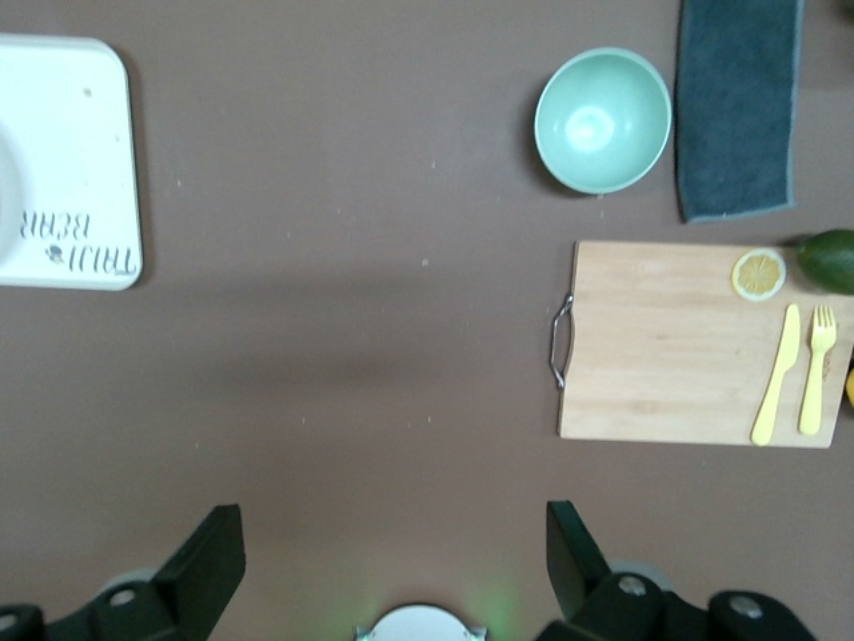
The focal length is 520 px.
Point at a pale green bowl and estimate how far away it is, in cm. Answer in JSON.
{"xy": [603, 116], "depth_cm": 54.0}
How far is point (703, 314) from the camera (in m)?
0.590
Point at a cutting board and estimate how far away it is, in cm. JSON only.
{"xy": [671, 353], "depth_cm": 60.1}
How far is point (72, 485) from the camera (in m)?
0.679
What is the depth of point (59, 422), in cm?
65.8
